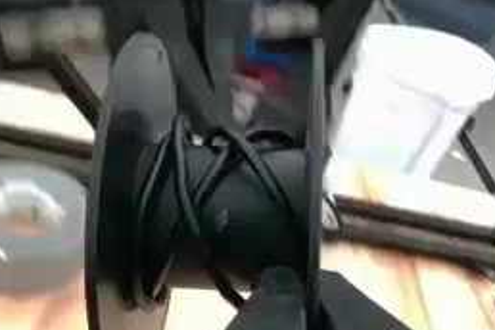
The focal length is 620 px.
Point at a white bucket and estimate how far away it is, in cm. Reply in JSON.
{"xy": [426, 77], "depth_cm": 178.0}
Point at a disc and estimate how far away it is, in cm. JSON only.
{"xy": [141, 98], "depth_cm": 12.7}
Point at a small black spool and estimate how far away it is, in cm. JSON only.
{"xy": [256, 210], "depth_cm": 12.1}
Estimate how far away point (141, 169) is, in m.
0.12
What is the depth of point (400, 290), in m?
0.71
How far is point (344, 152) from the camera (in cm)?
203.9
